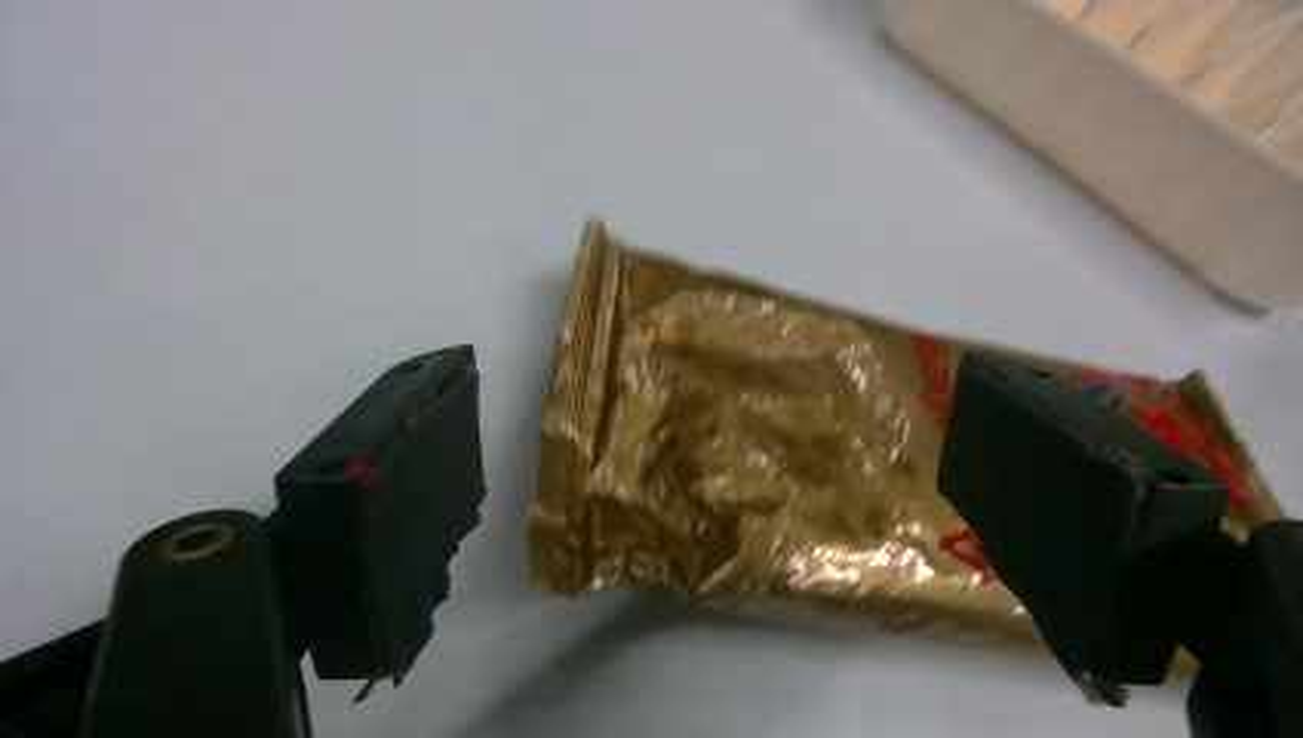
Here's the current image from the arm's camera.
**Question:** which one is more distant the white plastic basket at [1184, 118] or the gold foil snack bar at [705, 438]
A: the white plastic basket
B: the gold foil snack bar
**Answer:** A

